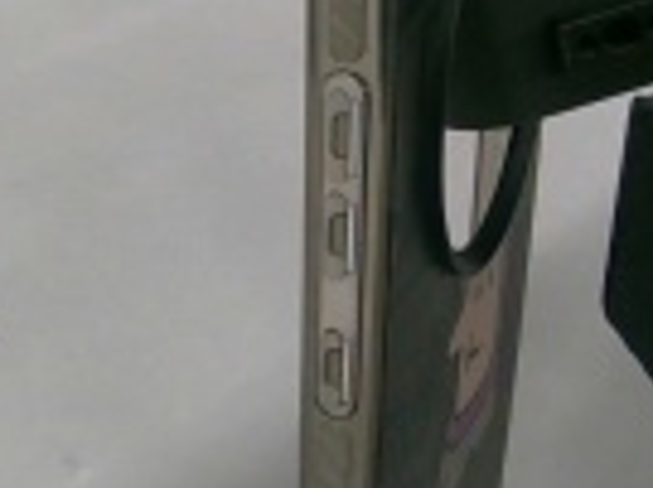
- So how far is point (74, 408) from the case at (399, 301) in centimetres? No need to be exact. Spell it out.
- fourteen centimetres
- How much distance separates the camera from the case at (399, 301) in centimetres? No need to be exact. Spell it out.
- twelve centimetres
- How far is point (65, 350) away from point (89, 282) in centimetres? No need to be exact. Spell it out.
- two centimetres
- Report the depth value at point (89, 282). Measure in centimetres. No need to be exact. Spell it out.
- twenty-six centimetres
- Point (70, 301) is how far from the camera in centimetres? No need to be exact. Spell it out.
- twenty-six centimetres
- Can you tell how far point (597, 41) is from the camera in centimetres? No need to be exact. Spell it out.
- fifteen centimetres
